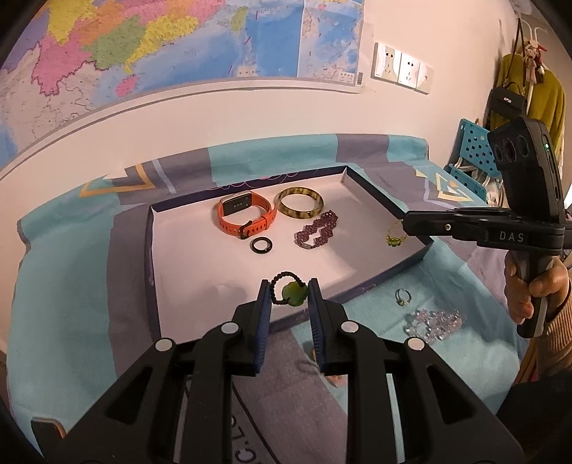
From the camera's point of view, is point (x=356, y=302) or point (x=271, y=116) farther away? Point (x=271, y=116).
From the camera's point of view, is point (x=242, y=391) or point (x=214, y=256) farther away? Point (x=214, y=256).
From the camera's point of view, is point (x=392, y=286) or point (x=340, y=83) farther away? Point (x=340, y=83).
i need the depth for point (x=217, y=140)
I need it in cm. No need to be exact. Depth: 33cm.
